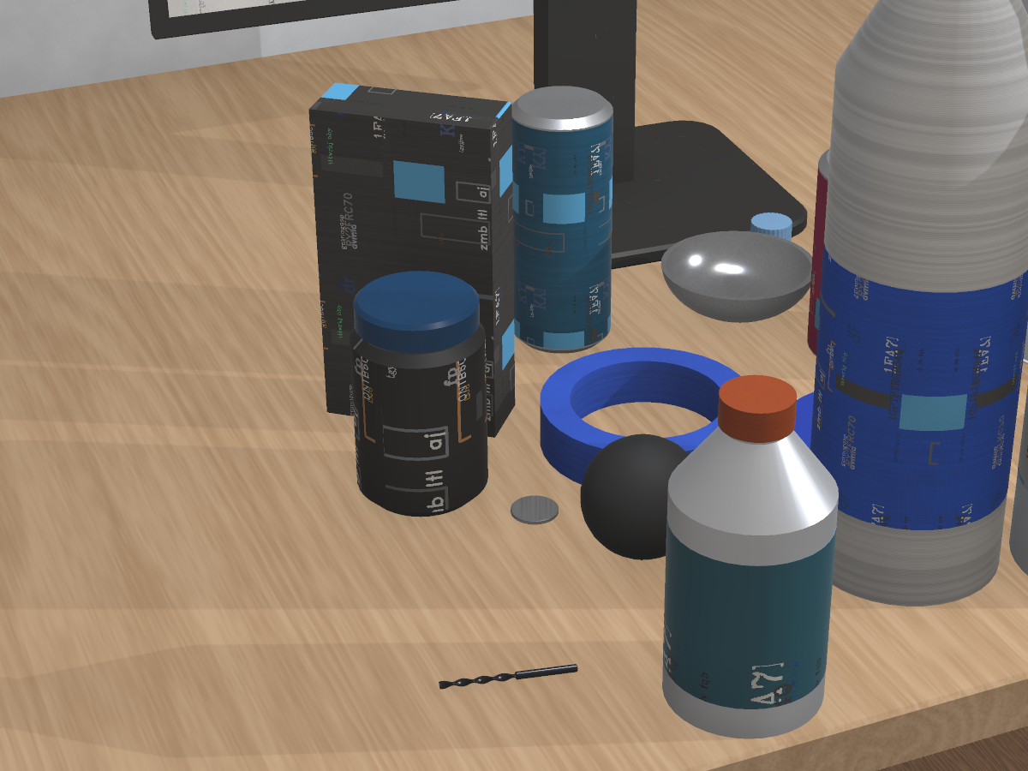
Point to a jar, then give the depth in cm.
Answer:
(419, 393), 100.0 cm

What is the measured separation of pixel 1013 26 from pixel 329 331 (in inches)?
15.28

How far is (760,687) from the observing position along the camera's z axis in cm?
88.1

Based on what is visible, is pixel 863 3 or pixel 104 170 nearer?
pixel 104 170

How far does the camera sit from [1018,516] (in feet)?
3.261

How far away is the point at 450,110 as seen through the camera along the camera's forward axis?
103.7 centimetres

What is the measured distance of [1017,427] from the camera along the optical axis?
110.6cm

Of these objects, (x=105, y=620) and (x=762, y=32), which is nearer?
(x=105, y=620)

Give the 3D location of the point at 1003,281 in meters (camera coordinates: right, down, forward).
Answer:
(0.200, -0.042, 0.902)

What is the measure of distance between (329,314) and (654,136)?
378mm

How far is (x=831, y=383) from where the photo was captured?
3.105 ft

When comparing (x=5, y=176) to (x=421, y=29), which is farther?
(x=421, y=29)

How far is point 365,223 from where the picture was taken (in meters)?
1.063

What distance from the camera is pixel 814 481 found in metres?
0.858

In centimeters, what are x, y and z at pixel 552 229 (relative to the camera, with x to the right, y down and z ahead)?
(2.0, -8.0, 113.7)

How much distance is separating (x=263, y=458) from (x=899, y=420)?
327 millimetres

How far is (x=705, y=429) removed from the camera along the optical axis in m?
1.060

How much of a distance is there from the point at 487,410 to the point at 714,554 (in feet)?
0.855
